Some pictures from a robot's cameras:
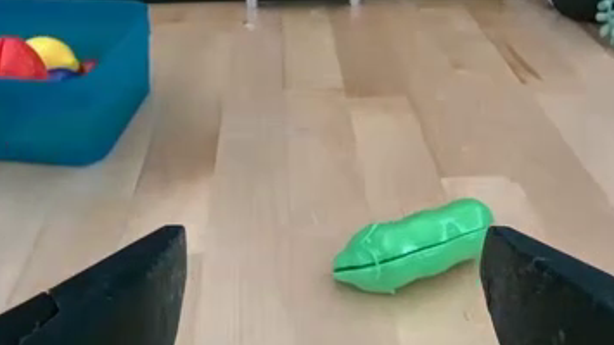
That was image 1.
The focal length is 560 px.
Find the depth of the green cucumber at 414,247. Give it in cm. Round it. 27
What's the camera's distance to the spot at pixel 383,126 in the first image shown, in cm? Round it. 39
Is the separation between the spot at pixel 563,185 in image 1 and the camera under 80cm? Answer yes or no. Yes.
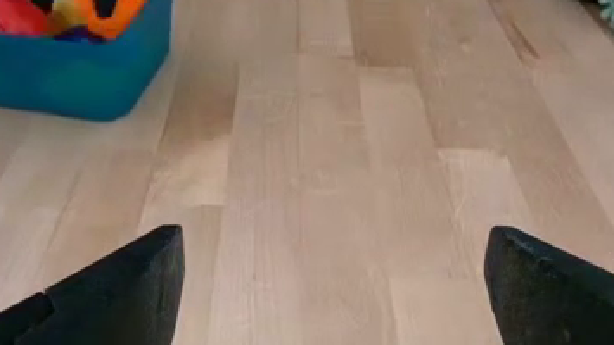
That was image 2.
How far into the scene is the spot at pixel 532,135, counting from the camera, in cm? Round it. 40
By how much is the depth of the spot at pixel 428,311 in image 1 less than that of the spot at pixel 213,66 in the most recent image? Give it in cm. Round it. 17
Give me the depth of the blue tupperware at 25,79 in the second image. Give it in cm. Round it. 37
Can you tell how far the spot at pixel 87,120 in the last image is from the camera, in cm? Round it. 39
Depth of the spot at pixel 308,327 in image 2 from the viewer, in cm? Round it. 28
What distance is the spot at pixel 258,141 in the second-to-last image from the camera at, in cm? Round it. 38
